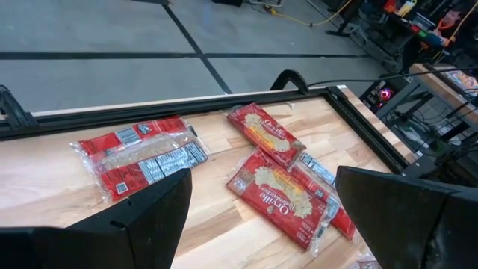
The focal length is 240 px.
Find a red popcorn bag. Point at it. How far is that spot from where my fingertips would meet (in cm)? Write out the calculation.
Where the fingertips would meet: at (263, 179), depth ≈ 11.0 cm
Red popcorn bag: at (251, 119), depth ≈ 52.5 cm
Ahead = object depth − fingertip depth = 52.5 − 11.0 = 41.5 cm
Right of the fingertips ≈ 1.2 cm
Down from the fingertips ≈ -5.6 cm
Distance = √(ahead² + right² + down²) = √(41.5² + 1.2² + (-5.6)²) = 41.9 cm
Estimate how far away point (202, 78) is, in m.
2.16
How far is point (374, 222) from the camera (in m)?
0.08
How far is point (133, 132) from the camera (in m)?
0.39
